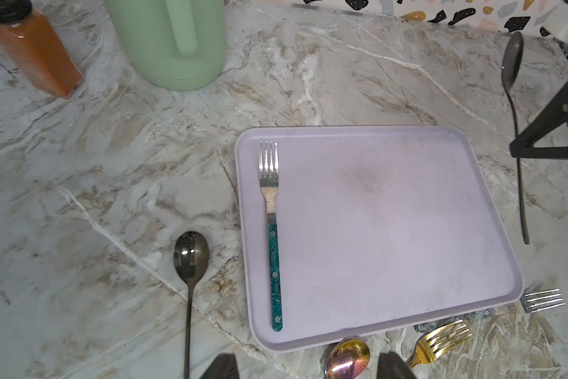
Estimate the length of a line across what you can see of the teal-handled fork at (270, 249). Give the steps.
Real span ≈ 22.4 cm
Edges: (268, 141), (273, 329)
Span in pixels = √((273 - 268)² + (329 - 141)²) = 188 px
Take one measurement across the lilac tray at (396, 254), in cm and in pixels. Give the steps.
Real span ≈ 27.1 cm
Edges: (371, 126), (388, 329)
Span in pixels = √((388 - 371)² + (329 - 126)²) = 204 px
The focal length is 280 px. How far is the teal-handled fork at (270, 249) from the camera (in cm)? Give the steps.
Depth = focal length × real span / span in pixels = 280 × 22.4 / 188 = 33.4 cm
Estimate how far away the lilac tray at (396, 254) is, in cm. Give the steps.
Depth = focal length × real span / span in pixels = 280 × 27.1 / 204 = 37.2 cm
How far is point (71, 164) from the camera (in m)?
0.320
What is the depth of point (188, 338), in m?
0.282
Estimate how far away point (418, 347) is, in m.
0.334
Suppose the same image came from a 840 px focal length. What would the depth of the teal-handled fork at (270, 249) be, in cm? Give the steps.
Depth = focal length × real span / span in pixels = 840 × 22.4 / 188 = 100.1 cm
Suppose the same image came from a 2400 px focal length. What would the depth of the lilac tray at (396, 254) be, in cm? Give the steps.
Depth = focal length × real span / span in pixels = 2400 × 27.1 / 204 = 318.8 cm
